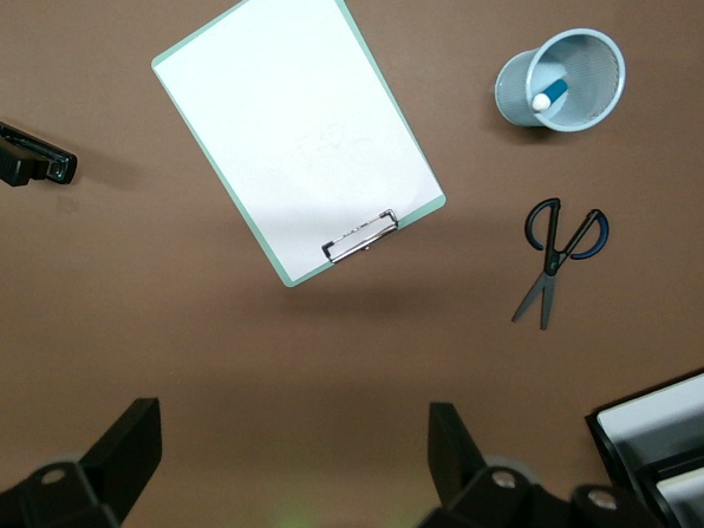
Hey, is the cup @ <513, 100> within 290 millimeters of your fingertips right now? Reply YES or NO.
NO.
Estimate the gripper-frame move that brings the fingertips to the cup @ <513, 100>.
202 millimeters to the right; 172 millimeters up; 319 millimeters forward.
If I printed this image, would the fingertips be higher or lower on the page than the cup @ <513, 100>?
Lower.
